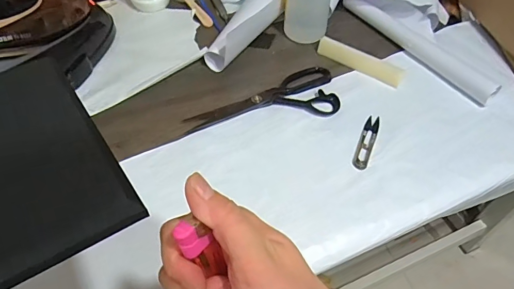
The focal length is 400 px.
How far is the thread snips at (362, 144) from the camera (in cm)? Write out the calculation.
Edge pixels: (377, 116), (359, 170)
True size across the view ≈ 8.2 cm
Size in pixels = sqrt((377 - 359)^2 + (170 - 116)^2) = 57 px
Distance = focal length * true size / size in pixels = 400 * 8.2 / 57 = 57.5 cm
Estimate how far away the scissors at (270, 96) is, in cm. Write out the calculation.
Edge pixels: (182, 121), (340, 101)
True size across the view ≈ 24.3 cm
Size in pixels = sqrt((340 - 182)^2 + (121 - 101)^2) = 159 px
Distance = focal length * true size / size in pixels = 400 * 24.3 / 159 = 61.1 cm
